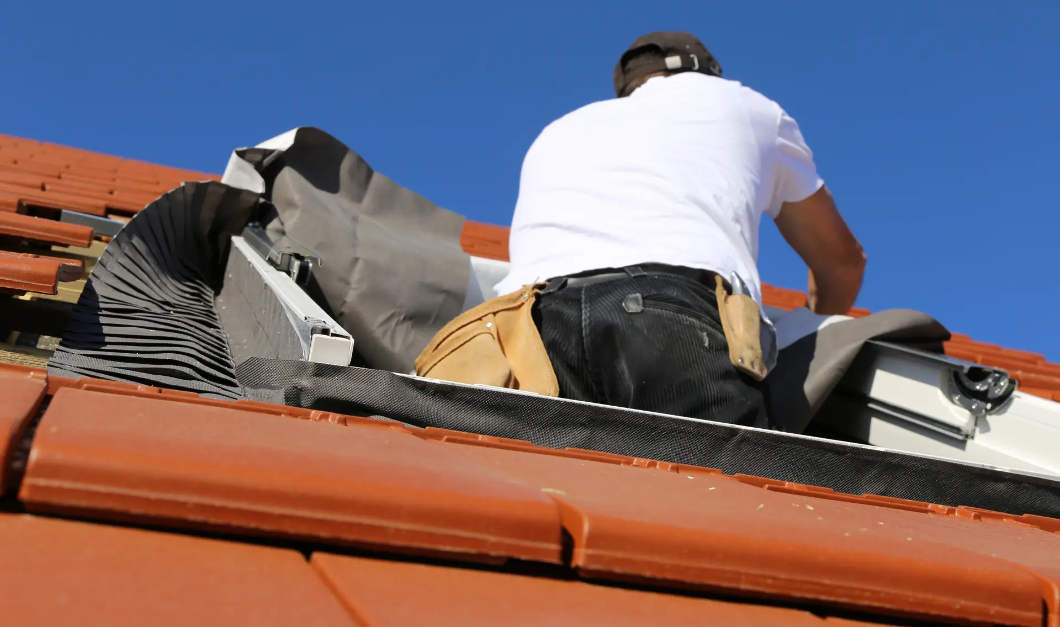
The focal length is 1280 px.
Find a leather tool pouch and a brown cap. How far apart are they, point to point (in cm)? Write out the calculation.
Leather tool pouch: pixel (493, 347), depth ~ 194.5 cm
Brown cap: pixel (663, 57), depth ~ 235.6 cm
Gap across the image ~ 60.6 cm
Depth gap = 235.6 - 194.5 = 41.1 cm
Distance = sqrt(gap across the image**2 + depth gap**2) = sqrt(60.6**2 + 41.1**2) = 73.2 cm
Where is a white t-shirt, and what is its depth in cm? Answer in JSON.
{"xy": [658, 183], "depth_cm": 213.2}
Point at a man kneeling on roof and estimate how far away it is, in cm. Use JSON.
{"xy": [660, 242], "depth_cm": 206.5}
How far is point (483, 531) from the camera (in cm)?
113.0
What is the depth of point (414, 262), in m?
2.421
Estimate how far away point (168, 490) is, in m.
1.091
